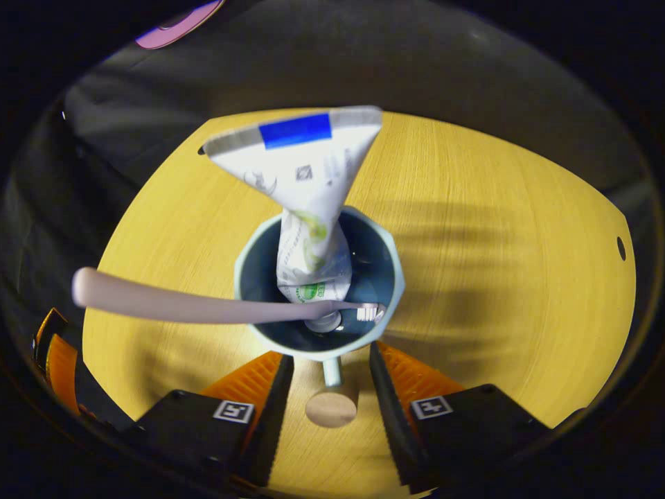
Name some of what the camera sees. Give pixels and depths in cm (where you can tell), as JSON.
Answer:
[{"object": "counter", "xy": [509, 277], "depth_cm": 18.1}, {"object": "cup", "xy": [375, 268]}]

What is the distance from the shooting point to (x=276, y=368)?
0.107 m

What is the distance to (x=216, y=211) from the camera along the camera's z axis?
0.897 feet

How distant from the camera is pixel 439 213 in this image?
0.226 metres

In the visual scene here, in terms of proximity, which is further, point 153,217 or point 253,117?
point 253,117

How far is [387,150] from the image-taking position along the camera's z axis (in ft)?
0.930

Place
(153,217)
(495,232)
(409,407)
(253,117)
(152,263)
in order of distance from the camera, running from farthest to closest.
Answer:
(253,117)
(153,217)
(152,263)
(495,232)
(409,407)

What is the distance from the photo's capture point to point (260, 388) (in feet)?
0.274

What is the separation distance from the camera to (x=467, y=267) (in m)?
0.195

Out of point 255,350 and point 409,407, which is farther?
point 255,350

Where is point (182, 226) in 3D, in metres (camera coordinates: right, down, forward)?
(-0.220, -0.039, 0.273)

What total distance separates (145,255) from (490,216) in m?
0.493

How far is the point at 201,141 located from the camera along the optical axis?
1.264 ft

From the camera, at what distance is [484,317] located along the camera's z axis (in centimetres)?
17.0

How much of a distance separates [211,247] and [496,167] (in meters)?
0.419

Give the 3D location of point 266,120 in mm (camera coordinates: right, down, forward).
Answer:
(-137, -307, 377)

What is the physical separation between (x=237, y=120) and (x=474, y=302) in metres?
0.572

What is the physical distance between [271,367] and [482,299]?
0.197 m
